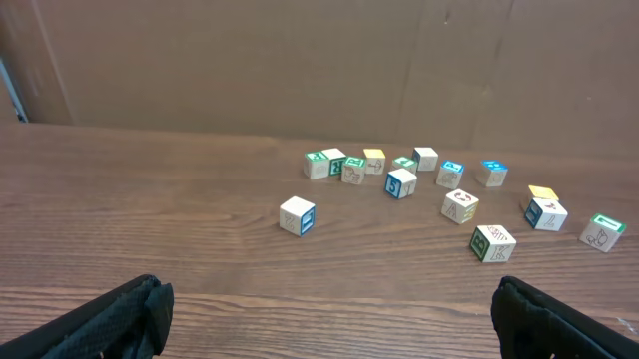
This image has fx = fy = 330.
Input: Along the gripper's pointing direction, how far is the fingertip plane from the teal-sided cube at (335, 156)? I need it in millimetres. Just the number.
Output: 385
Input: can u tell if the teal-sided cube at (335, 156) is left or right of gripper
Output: right
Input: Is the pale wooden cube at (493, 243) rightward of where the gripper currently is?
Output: Yes.
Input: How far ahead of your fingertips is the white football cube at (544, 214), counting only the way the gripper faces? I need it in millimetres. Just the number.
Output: 272
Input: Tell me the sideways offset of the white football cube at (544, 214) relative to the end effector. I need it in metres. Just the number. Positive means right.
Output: +0.280
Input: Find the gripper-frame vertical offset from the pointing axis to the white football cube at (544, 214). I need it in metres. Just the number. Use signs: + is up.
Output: -0.144
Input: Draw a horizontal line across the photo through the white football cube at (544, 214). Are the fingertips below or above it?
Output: Below.
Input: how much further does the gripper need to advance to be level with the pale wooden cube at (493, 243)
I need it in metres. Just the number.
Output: 0.206
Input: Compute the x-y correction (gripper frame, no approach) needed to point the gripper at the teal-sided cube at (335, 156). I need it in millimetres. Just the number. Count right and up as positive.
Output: [+23, -111]
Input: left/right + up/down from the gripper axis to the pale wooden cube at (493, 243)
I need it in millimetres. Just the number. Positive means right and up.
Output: [+183, -138]
